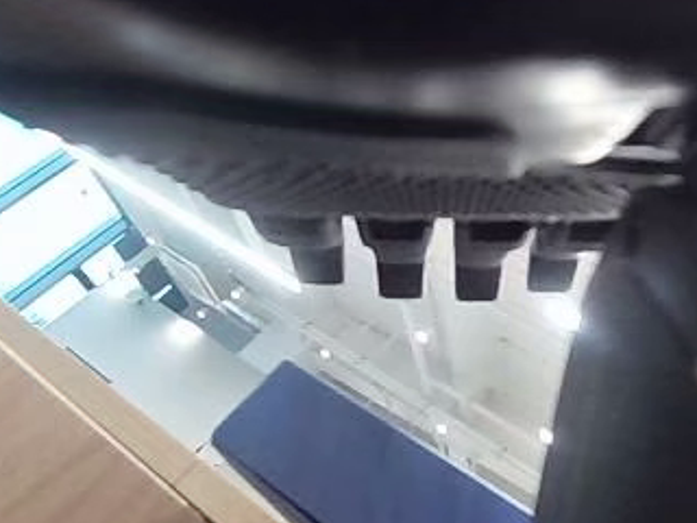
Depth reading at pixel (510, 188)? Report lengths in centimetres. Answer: Around 6.6 cm
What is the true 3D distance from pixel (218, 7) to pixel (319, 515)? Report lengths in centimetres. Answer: Around 16.0 cm
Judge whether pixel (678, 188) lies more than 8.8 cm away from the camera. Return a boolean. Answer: False
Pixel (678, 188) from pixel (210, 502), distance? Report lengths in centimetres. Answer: Around 28.6 cm
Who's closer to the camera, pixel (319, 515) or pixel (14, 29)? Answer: Pixel (14, 29)
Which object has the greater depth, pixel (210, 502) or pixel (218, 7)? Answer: Pixel (210, 502)
